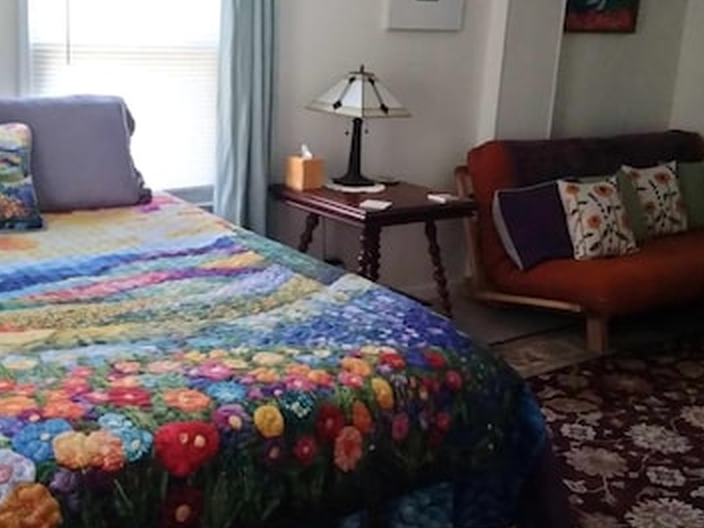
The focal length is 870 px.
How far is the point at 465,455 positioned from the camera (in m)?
1.97

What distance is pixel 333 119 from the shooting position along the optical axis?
395cm

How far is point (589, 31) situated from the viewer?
15.4 feet

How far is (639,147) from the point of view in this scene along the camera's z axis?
4.71 metres

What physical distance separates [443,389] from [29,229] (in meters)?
1.46

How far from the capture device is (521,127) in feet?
14.7

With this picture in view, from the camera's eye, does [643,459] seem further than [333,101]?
No

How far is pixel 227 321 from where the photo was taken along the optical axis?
2.06 meters

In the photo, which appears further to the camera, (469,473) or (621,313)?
(621,313)

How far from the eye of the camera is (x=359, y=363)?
187cm

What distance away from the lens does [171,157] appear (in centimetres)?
355

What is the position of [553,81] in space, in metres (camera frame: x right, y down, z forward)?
(1.04, -0.95, 4.53)

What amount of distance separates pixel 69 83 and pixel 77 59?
9 cm

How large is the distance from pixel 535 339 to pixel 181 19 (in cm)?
209

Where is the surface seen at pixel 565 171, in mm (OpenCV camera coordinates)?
(1045, -459, 4306)

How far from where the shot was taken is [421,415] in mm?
1871

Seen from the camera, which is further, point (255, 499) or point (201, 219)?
point (201, 219)

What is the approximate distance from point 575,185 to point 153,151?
1931 millimetres

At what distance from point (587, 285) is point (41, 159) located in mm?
2260

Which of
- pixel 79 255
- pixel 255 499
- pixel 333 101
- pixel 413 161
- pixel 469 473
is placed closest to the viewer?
pixel 255 499

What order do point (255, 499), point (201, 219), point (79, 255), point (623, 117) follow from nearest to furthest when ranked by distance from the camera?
1. point (255, 499)
2. point (79, 255)
3. point (201, 219)
4. point (623, 117)

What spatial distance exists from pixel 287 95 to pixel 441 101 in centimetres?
91

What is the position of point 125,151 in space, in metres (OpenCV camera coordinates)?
(-0.80, -0.40, 3.04)
